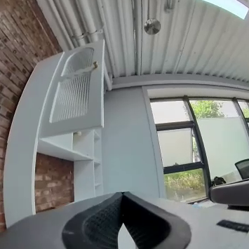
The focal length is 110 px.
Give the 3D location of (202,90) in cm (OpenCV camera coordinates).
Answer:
(179.7, -83.2, 216.2)

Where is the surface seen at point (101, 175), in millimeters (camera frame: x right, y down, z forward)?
(-283, 613, 1176)

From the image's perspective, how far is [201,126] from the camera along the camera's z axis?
210.2 cm

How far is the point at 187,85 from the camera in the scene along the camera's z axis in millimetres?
2112

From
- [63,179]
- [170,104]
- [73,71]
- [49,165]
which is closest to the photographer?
[73,71]

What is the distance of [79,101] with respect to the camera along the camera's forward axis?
0.413 meters

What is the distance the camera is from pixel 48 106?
435 millimetres

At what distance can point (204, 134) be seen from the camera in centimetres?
201.6

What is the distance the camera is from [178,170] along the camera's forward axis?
1665 millimetres

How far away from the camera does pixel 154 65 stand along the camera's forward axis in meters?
1.945

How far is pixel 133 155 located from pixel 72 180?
936 millimetres

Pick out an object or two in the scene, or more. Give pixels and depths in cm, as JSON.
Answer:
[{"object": "cabinet door", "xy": [74, 89], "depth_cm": 45.4}]

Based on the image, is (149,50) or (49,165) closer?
(49,165)

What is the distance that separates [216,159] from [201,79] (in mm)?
1742

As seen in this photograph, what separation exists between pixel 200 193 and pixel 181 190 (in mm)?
430

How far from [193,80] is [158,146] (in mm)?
1663

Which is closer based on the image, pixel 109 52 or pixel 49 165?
pixel 49 165

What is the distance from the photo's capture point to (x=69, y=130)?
363mm
